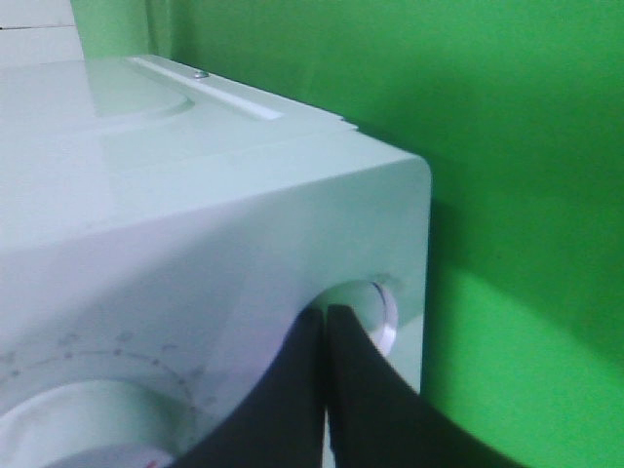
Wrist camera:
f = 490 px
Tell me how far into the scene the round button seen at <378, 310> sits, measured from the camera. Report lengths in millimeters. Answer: 126
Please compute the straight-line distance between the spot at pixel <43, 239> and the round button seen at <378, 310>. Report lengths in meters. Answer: 0.08
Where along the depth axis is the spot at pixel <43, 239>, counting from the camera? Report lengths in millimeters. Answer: 83
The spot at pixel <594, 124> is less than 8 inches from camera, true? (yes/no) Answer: yes
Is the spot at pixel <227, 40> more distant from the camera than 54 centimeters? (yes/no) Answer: no
